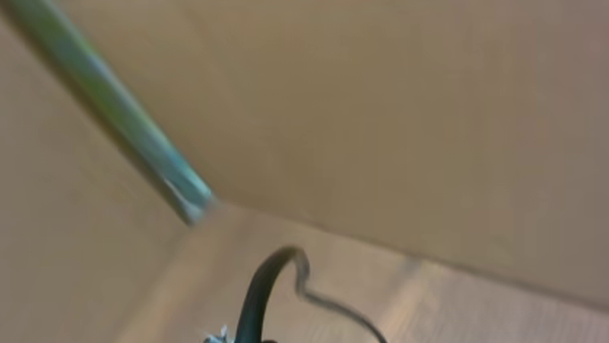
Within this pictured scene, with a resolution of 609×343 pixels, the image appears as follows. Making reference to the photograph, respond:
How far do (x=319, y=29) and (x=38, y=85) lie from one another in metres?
0.379

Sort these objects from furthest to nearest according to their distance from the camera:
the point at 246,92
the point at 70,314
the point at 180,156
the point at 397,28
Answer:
1. the point at 180,156
2. the point at 70,314
3. the point at 246,92
4. the point at 397,28

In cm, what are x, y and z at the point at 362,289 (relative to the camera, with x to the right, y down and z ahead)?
(7.7, 16.2, 64.9)

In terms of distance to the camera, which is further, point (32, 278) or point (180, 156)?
point (180, 156)

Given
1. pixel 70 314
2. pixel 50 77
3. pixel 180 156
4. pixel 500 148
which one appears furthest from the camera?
pixel 180 156

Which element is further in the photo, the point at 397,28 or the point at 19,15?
the point at 19,15

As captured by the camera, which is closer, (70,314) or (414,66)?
(414,66)

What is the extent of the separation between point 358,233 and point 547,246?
9.78 inches

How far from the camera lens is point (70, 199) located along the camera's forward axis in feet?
2.030

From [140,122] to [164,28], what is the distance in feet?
0.768

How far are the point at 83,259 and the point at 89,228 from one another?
46 millimetres

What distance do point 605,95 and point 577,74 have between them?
0.076 feet

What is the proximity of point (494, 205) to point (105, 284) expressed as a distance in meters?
0.550

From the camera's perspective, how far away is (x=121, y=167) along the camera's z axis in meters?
0.682

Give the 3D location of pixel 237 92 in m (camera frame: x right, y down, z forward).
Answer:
(-0.077, -0.089, 0.533)

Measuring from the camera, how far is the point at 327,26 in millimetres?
393

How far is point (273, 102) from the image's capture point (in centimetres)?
51.3

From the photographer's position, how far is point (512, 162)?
417 millimetres

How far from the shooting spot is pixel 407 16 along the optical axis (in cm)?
35.1

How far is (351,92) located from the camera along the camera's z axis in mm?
442

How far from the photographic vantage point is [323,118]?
0.495m

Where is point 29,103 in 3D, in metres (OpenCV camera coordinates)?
(-0.342, -0.085, 0.554)

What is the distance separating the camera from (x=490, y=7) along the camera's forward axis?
318mm
